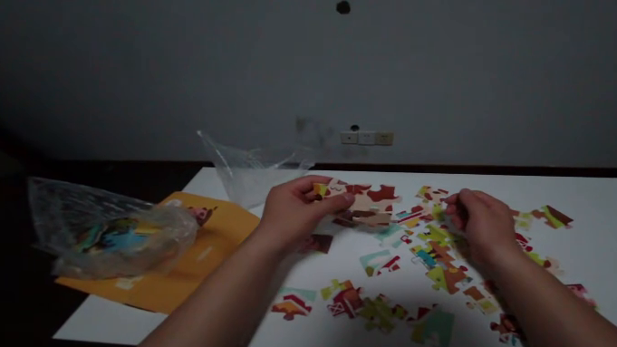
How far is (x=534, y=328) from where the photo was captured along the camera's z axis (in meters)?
0.233

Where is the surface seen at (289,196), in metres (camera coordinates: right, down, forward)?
(-0.021, 0.038, 0.343)

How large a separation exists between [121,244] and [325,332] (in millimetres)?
298

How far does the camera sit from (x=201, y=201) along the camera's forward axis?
0.500 meters

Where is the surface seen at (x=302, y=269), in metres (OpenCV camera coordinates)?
(-0.010, 0.190, 0.402)

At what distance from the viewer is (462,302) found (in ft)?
1.000

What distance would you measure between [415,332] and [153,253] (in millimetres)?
359

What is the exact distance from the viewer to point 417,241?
40.7 centimetres

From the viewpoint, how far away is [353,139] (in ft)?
4.617

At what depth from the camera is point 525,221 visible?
1.321 ft

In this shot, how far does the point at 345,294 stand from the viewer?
350 mm

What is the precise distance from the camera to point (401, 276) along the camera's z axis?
0.358 m

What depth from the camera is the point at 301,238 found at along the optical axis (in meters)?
0.321

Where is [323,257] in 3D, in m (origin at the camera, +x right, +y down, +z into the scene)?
(0.021, 0.172, 0.415)

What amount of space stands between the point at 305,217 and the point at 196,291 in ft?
0.512
